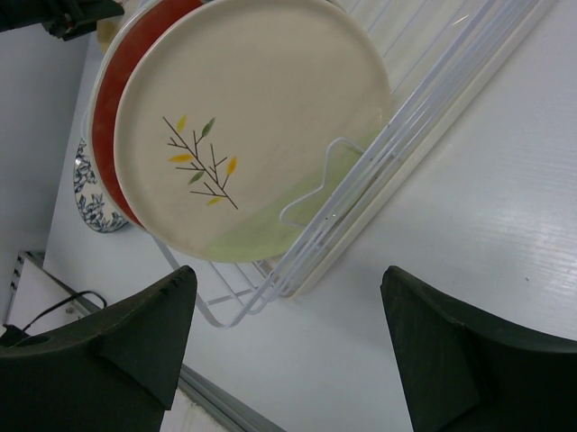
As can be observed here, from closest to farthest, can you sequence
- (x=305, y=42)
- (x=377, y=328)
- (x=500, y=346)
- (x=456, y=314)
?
(x=500, y=346)
(x=456, y=314)
(x=305, y=42)
(x=377, y=328)

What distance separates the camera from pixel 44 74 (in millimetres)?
702

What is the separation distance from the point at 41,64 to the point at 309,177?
2.316ft

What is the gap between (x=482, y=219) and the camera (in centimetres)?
30.6

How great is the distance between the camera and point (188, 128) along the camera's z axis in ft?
0.750

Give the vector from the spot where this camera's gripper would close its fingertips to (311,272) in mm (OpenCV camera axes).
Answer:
(20, 29, 194)

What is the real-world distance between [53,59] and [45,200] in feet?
0.969

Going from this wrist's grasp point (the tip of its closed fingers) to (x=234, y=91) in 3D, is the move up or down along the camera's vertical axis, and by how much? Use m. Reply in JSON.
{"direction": "up", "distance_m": 0.104}

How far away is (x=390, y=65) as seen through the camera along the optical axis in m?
0.339

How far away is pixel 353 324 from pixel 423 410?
26.3 centimetres

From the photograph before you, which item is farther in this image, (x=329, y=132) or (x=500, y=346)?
(x=329, y=132)

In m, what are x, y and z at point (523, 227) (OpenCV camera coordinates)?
(0.190, 0.007, 0.290)

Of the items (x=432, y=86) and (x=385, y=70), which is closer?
(x=385, y=70)

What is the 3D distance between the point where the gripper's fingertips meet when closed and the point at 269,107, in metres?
0.136

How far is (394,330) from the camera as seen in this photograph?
130 millimetres

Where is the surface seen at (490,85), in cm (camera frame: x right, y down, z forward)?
(17.5, -11.7, 31.0)

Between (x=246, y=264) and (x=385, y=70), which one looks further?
(x=246, y=264)

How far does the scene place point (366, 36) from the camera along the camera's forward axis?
0.774 ft

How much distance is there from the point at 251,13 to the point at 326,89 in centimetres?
7.2

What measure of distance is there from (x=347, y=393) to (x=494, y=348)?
0.330m

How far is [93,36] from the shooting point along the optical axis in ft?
2.194

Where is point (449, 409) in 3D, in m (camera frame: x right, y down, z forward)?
(0.038, 0.047, 0.085)

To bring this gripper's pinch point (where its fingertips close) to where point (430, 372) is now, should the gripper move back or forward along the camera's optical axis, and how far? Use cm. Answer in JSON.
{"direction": "back", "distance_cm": 5.2}

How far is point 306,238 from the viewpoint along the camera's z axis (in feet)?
0.795

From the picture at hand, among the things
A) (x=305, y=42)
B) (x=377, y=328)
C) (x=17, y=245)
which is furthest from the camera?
(x=17, y=245)

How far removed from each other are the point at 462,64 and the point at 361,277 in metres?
0.213

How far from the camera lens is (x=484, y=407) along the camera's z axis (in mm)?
70
